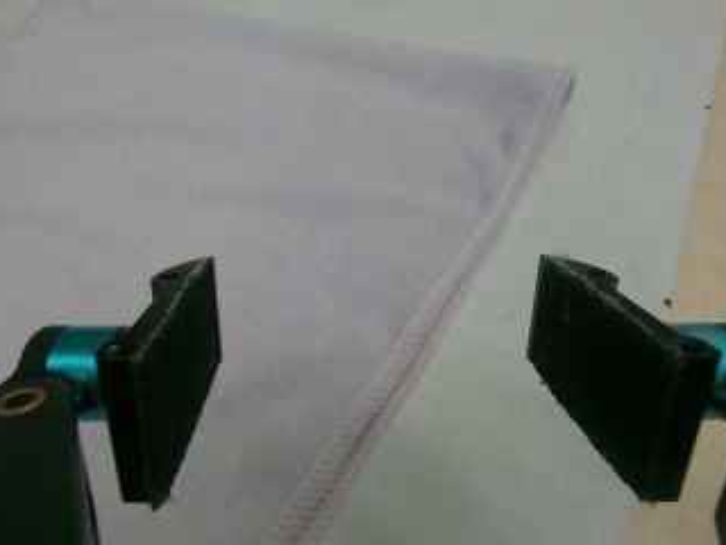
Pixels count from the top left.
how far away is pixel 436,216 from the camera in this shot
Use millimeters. Roughly 204 mm.
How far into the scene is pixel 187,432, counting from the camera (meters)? Roughly 0.081 m.
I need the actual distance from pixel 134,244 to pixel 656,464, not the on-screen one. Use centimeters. Roughly 19.5 cm.
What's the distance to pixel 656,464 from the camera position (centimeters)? Roughly 7.0 cm.
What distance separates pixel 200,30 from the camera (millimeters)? Roughly 333 mm.
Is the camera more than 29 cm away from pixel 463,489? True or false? False.
